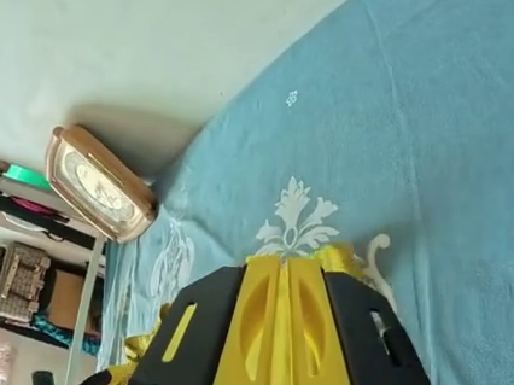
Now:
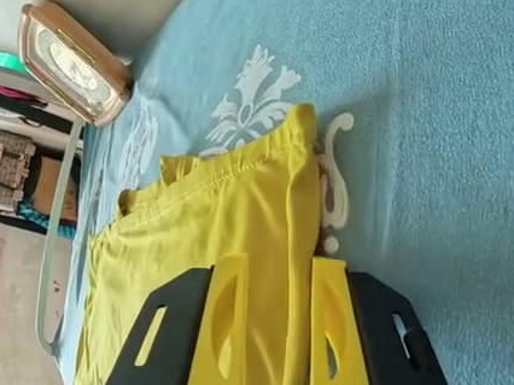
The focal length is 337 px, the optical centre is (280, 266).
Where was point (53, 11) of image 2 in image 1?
[82, 135]
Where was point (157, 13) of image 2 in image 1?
[179, 140]
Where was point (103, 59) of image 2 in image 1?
[129, 181]
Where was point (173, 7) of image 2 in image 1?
[193, 135]
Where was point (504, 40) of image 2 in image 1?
[491, 168]
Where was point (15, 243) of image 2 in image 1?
[27, 354]
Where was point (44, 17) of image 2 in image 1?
[74, 140]
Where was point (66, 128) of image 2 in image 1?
[89, 244]
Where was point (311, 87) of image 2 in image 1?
[348, 215]
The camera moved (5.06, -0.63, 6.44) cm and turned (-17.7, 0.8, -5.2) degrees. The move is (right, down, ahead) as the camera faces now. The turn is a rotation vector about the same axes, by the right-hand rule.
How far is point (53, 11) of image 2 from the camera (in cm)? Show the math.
In image 1: (82, 135)
Lens distortion: too large to triangulate
Depth ≈ 58.5 cm
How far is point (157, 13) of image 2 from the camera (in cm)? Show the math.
In image 1: (179, 140)
Lens distortion: too large to triangulate
Depth ≈ 67.0 cm
